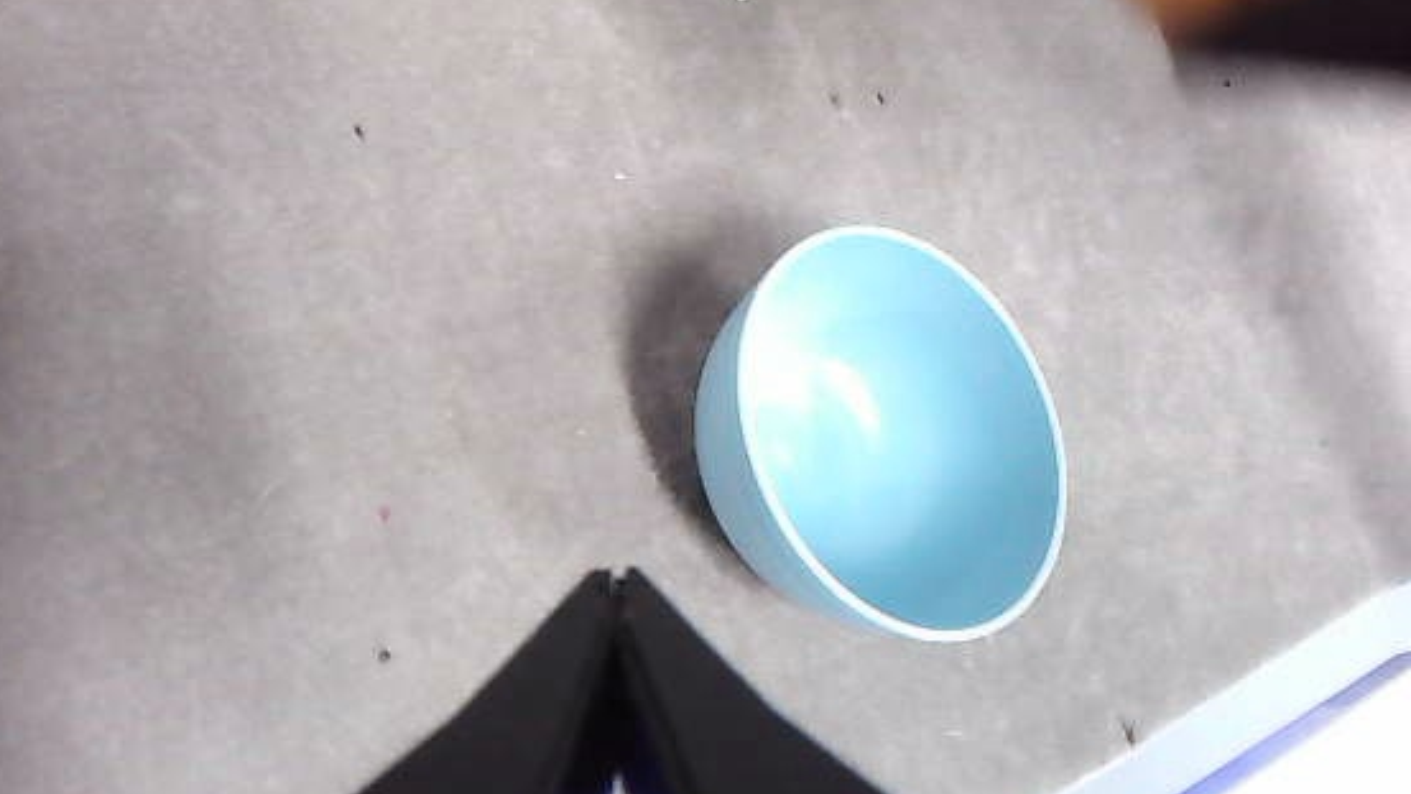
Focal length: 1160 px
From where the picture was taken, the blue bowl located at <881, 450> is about 383 millimeters away.
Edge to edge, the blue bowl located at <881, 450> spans 117 millimeters.
